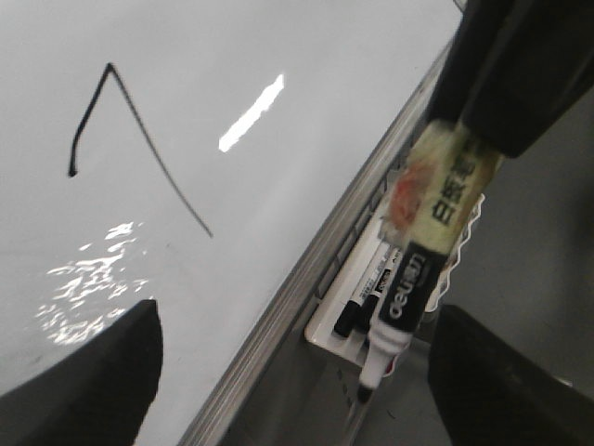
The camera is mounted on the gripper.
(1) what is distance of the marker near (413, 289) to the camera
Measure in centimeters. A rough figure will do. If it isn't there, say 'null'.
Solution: Depth: 15 cm.
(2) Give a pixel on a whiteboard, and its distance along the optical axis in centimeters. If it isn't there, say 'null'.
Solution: (279, 186), 28 cm
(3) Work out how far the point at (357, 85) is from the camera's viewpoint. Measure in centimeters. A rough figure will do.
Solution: 33 cm.
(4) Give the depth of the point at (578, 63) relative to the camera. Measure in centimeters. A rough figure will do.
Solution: Approximately 13 cm.
